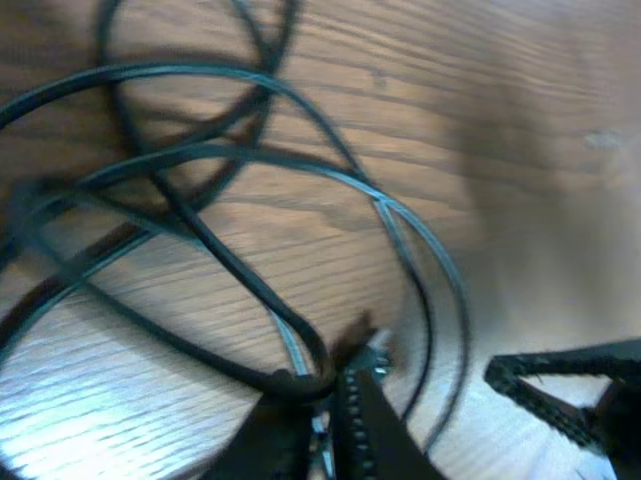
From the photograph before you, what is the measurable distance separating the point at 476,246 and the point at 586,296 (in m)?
0.195

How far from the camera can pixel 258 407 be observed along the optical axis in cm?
7.4

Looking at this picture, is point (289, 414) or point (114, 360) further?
point (114, 360)

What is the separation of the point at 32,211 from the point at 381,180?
144 mm

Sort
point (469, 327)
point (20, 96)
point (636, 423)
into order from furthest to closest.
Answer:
point (469, 327) > point (636, 423) > point (20, 96)

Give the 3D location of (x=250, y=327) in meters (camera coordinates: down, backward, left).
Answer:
(0.033, -0.165, 0.027)

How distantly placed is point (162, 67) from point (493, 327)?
0.246 m

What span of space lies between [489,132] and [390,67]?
98 mm

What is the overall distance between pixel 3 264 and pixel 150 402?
60 millimetres

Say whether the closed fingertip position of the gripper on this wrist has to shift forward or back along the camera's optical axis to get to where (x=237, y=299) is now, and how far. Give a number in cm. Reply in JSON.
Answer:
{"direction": "forward", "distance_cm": 6.6}

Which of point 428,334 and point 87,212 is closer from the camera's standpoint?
point 87,212

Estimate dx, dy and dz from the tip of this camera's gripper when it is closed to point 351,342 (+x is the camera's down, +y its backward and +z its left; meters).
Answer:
(0.013, -0.104, -0.015)

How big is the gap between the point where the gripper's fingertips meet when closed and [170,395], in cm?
7.4

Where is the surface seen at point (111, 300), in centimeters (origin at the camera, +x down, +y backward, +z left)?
(1.9, -13.3, 6.4)

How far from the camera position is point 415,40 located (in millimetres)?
227

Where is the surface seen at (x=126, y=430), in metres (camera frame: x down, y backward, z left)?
(0.060, -0.137, 0.061)

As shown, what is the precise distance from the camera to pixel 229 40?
157 millimetres

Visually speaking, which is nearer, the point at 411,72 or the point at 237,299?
the point at 237,299

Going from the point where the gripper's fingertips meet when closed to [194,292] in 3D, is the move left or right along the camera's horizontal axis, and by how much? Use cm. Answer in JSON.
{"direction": "left", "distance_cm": 4.3}

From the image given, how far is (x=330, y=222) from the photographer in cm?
19.0

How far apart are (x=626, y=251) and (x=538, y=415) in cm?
33.2

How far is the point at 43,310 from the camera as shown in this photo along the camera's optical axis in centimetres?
12.2

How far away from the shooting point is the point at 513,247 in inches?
11.77

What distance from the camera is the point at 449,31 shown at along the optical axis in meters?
0.247

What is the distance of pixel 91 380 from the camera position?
130 mm

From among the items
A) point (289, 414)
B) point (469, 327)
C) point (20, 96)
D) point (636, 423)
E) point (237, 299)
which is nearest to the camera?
point (289, 414)

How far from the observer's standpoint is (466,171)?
0.853 feet
